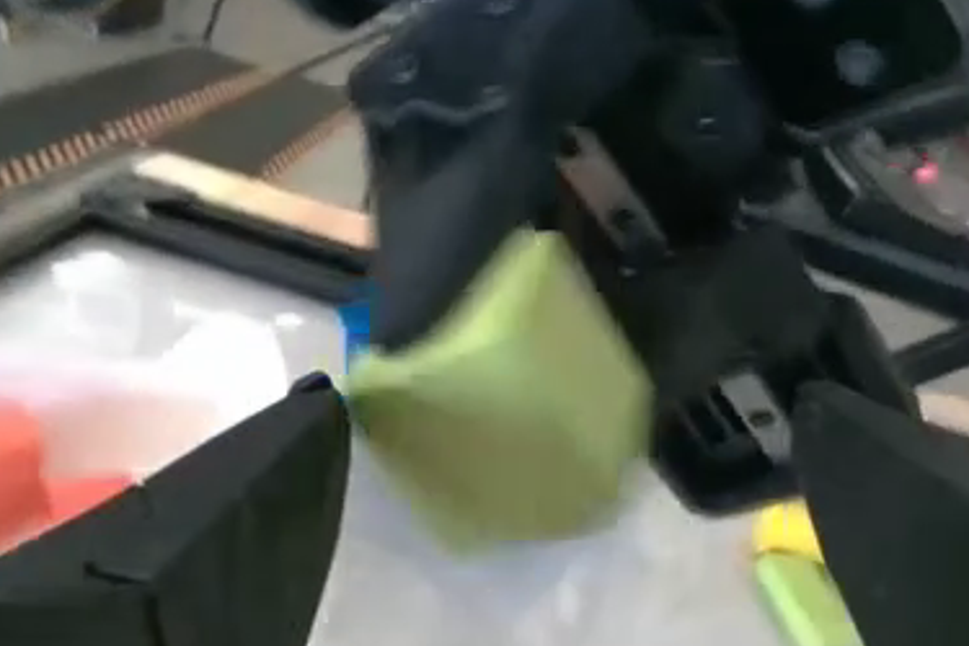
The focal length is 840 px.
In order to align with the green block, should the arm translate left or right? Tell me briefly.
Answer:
Easy: left.
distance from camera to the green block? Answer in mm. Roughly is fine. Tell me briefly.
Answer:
Depth: 107 mm.
